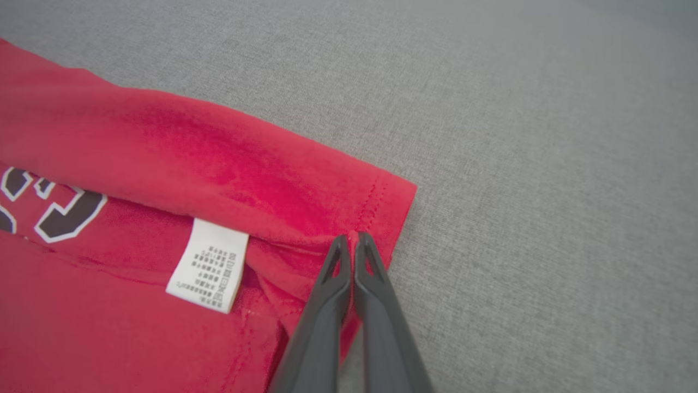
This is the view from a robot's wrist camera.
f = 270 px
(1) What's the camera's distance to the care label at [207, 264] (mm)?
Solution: 105 millimetres
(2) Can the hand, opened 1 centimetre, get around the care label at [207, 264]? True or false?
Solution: False
